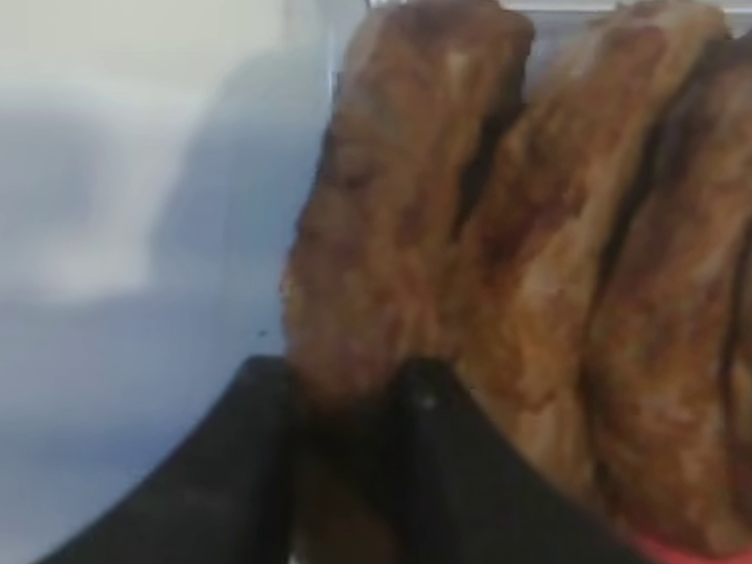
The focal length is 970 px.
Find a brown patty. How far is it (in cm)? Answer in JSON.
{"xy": [663, 312], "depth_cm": 13.9}
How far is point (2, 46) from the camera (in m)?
0.19
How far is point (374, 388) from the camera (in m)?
0.11
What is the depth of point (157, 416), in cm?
20.8
